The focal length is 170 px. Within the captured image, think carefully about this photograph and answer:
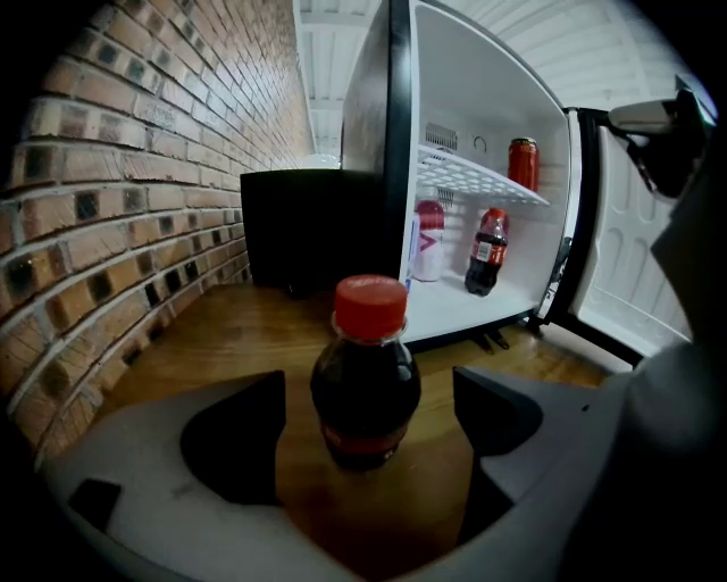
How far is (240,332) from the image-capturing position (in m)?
0.257

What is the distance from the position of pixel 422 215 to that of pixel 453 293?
0.159m

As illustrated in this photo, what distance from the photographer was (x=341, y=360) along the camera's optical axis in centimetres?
8.3

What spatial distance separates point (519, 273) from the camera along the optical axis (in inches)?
12.77

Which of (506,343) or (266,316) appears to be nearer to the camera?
(506,343)

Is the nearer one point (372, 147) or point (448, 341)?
point (372, 147)

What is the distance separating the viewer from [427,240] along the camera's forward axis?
12.09 inches

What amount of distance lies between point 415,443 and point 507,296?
335mm

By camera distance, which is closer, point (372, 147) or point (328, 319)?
point (372, 147)

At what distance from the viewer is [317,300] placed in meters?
0.370

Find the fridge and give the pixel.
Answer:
(476, 115)

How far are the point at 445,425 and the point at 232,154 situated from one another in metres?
0.879

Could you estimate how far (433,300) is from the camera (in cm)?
28.0

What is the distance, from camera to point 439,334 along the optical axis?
21.0 centimetres

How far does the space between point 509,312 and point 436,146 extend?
366mm

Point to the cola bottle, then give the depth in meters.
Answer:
(366, 371), 0.078 meters

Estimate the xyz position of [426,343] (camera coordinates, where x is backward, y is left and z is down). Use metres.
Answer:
(-0.209, -0.078, 0.069)

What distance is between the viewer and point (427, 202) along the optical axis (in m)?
0.294

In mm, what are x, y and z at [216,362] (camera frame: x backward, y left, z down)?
(-195, 221, 107)
